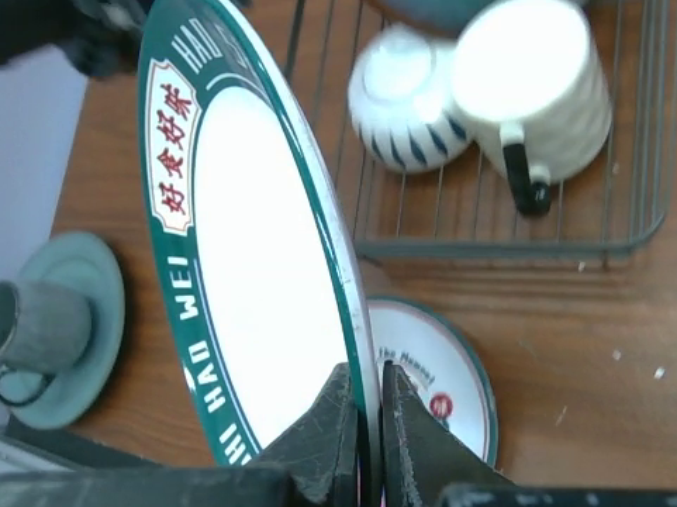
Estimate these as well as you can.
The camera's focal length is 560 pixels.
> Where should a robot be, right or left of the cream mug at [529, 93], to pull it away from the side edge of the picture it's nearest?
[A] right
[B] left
[B]
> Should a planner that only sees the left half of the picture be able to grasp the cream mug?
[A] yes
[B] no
[B]
